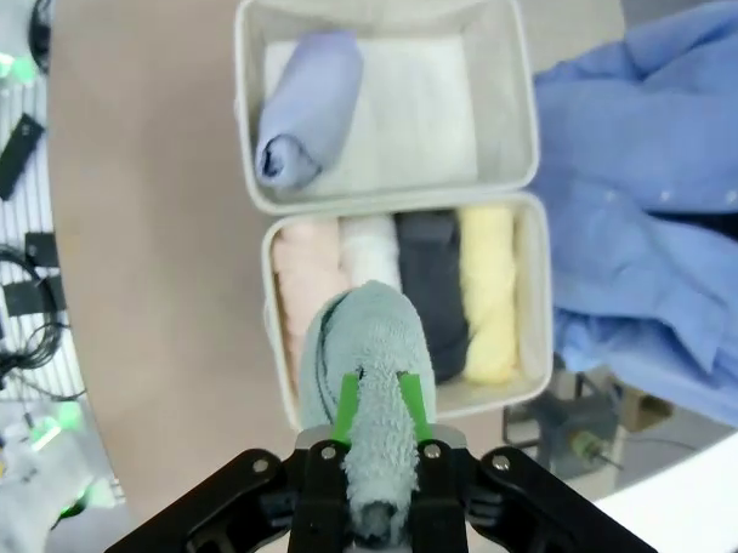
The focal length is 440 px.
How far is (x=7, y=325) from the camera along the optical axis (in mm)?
618

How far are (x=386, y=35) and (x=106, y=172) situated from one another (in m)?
0.391

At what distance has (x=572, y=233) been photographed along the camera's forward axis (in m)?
0.515

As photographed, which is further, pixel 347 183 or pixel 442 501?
pixel 347 183

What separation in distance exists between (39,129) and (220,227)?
43.2 cm

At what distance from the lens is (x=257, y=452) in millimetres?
102

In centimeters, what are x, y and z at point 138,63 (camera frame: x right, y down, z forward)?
(-29.3, -27.3, 46.1)

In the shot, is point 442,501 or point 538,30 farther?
point 538,30

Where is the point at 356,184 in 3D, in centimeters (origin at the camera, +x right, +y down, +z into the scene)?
(-1.5, -11.0, 52.2)

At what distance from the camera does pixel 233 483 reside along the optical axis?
0.091 meters

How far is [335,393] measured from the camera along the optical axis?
147 millimetres

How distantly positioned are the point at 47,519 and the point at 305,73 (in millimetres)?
754

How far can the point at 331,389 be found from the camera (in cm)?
15.1

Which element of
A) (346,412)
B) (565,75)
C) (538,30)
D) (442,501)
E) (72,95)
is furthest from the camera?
(538,30)

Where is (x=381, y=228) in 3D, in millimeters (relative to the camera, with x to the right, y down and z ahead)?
(14, -51, 466)

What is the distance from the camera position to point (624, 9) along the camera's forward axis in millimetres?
1394

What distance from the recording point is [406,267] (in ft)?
1.557

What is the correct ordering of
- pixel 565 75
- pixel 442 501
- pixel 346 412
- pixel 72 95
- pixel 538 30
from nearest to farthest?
pixel 442 501
pixel 346 412
pixel 72 95
pixel 565 75
pixel 538 30

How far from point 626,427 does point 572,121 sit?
58.99 inches

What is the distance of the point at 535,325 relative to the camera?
1.508ft

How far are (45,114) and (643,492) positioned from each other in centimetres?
137.6

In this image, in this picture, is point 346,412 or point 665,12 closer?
point 346,412

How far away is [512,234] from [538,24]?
1.311m
